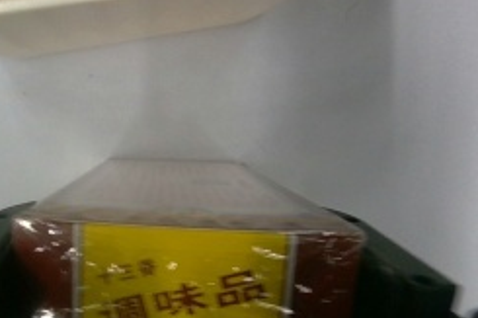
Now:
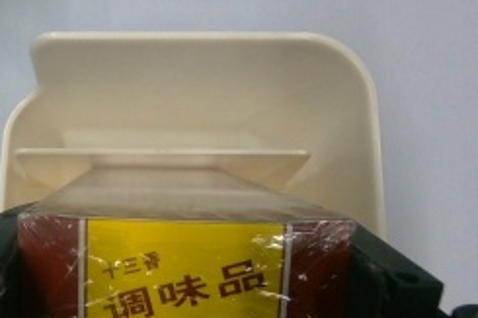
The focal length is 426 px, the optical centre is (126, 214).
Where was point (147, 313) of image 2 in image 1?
moved
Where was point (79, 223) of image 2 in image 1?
moved
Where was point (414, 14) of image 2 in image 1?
out of view
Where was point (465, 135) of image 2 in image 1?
out of view
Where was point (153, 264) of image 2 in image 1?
moved
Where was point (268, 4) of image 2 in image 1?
out of view
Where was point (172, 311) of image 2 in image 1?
moved
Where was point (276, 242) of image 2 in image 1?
moved
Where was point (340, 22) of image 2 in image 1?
out of view
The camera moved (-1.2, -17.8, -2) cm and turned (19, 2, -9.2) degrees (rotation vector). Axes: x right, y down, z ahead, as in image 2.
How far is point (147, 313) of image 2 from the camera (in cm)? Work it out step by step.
In image 1: it moved, so can't triangulate
Depth by eye ≈ 6.5 cm
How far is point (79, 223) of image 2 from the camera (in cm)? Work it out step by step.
In image 1: it moved, so can't triangulate
Depth by eye ≈ 6.7 cm
